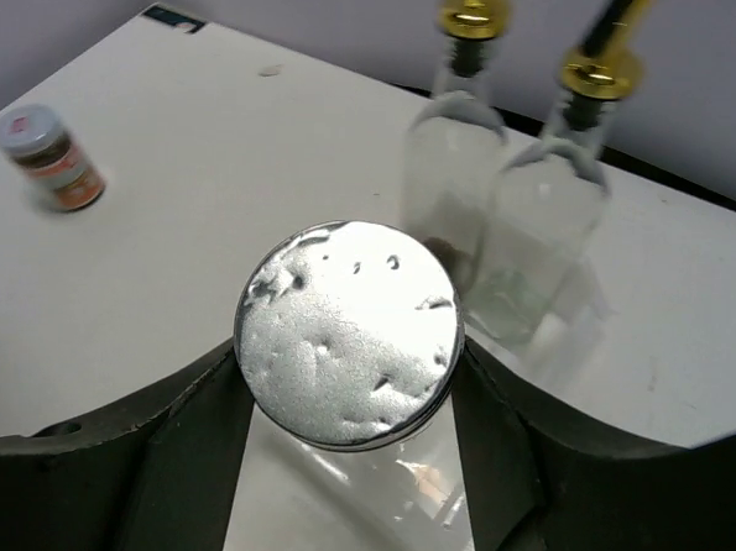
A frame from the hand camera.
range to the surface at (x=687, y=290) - 44.9 cm
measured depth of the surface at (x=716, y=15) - 41.7 cm
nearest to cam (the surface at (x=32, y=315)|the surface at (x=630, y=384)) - the surface at (x=630, y=384)
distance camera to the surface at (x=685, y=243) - 47.7 cm
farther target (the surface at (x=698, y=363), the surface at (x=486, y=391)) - the surface at (x=698, y=363)
